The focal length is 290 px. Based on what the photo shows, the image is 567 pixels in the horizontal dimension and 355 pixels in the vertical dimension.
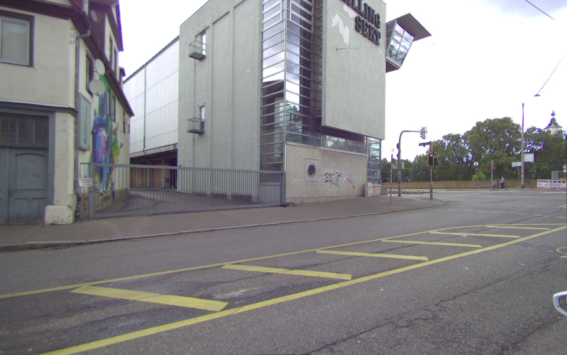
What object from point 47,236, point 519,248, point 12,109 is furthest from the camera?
point 12,109

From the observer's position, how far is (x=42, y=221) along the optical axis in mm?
9028

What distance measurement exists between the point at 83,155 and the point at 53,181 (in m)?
2.34

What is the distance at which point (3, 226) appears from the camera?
8.35 m

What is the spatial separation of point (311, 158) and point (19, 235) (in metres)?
15.0

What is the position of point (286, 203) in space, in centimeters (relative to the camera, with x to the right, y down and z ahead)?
(1, 129, 1677)

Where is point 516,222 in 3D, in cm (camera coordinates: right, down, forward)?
(744, 134, 938)

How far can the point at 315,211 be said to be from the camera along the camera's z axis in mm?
13356

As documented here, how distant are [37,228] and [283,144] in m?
12.1

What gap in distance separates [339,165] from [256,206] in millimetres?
8653

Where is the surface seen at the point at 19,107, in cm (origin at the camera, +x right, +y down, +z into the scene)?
(-825, -216, 901)

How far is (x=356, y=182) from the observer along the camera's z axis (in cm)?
2340

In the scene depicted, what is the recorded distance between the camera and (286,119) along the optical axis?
17776 mm

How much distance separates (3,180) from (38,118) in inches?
81.7

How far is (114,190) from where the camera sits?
17.8m

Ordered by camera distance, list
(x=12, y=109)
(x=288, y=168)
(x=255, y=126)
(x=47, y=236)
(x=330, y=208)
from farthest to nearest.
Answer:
(x=255, y=126)
(x=288, y=168)
(x=330, y=208)
(x=12, y=109)
(x=47, y=236)

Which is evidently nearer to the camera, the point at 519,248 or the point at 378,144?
the point at 519,248

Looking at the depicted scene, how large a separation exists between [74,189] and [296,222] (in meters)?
7.80

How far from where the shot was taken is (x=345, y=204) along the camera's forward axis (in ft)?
54.5

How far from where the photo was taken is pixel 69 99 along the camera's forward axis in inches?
384

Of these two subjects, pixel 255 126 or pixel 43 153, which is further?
pixel 255 126

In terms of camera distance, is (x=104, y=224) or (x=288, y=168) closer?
(x=104, y=224)

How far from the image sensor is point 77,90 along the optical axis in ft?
33.6
